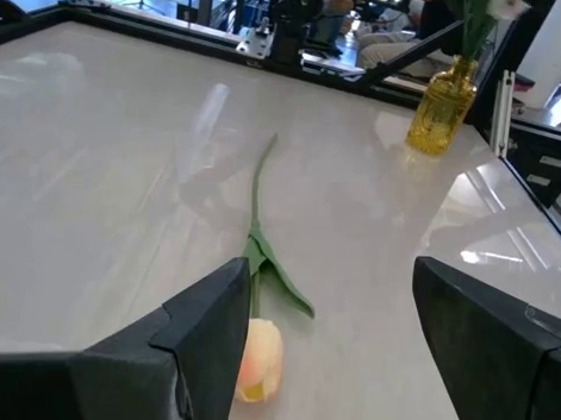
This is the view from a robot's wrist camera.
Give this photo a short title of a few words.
Gripper reaching for a tulip

If I wanted my jaws lined up with the thin green stem located at x=255, y=206, how far would I slide sideways (m)? No need to be exact.
0.05 left

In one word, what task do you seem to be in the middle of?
Grasping

if the hand moves 0.15 m straight ahead, does it still fall short of the thin green stem located at x=255, y=206
Yes.

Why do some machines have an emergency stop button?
It lets a person halt the machine quickly if something dangerous happens.

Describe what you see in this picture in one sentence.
A peach-coloured tulip with a green stem lies on a shiny pale tabletop between two black gripper fingers, with a yellow glass vase holding flowers near the far right corner.

